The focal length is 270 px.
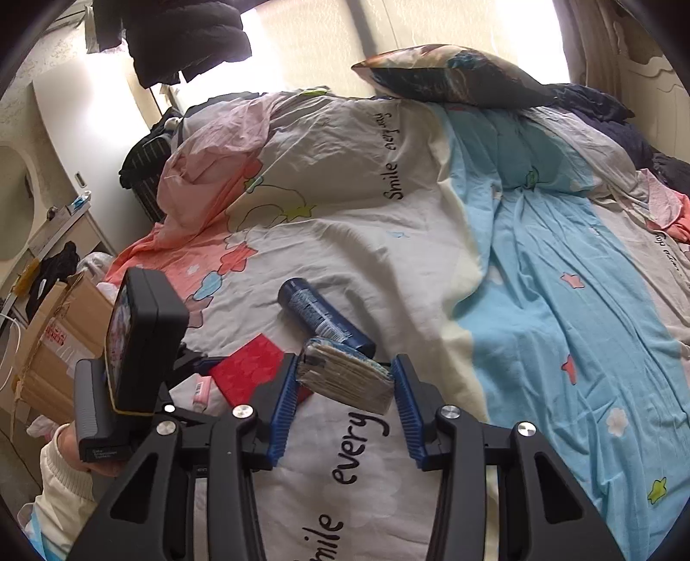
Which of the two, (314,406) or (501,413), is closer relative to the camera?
(501,413)

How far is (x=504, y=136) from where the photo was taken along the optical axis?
0.347 metres

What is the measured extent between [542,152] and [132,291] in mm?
578

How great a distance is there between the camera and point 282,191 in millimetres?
463

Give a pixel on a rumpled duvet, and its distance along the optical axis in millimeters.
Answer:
(345, 241), 345 millimeters

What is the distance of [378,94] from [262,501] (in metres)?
1.403

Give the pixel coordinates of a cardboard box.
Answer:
[51,340]

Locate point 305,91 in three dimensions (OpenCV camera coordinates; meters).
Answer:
(-0.099, -0.505, 0.512)

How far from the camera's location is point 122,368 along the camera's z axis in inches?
3.40

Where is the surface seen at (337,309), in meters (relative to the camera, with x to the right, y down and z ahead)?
(-0.008, 0.016, 0.285)

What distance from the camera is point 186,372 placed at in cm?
19.3

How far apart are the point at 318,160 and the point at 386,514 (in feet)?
1.579

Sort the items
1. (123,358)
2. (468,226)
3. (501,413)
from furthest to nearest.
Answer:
(468,226) → (501,413) → (123,358)

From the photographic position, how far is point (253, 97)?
0.563 meters

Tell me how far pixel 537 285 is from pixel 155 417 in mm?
338

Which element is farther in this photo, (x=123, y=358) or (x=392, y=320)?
(x=392, y=320)

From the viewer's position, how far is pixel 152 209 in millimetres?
864

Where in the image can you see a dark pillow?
[453, 73]

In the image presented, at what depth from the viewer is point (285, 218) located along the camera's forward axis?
468 millimetres

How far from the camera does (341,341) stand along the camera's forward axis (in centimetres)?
21.9
